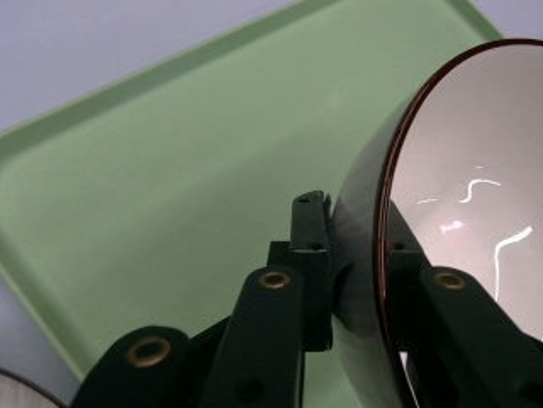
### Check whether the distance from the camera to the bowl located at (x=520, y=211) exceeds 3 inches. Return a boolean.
True

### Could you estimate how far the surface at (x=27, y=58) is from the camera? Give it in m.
0.22 meters.

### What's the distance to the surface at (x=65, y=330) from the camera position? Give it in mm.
174 millimeters.

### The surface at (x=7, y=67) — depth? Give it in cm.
22 centimeters.

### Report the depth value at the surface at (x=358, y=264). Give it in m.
0.08 meters.

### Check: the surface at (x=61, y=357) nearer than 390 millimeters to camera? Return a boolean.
True

